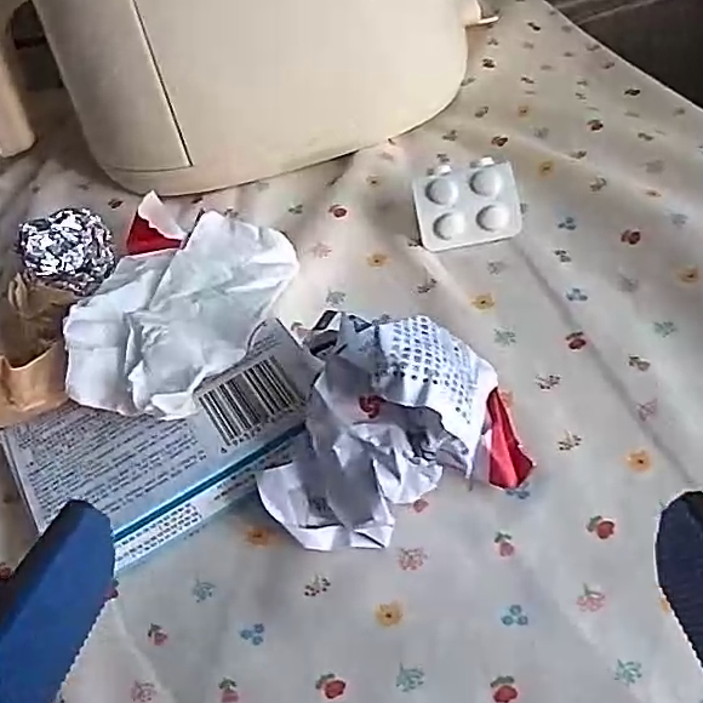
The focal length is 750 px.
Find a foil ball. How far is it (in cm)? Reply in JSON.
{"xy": [64, 249], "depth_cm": 29.3}
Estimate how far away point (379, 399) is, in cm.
19.0
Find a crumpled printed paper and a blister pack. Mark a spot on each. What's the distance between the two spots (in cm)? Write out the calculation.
Crumpled printed paper: at (389, 428), depth ≈ 18.8 cm
Blister pack: at (468, 206), depth ≈ 29.6 cm
Offset across the image ≈ 7.7 cm
Depth offset = 29.6 - 18.8 = 10.8 cm
Straight-line distance = √(offset across the image² + depth offset²) = √(7.7² + 10.8²) = 13.3 cm
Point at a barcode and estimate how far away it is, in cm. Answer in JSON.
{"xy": [253, 399], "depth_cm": 23.1}
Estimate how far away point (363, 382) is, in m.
0.19
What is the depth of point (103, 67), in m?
0.30
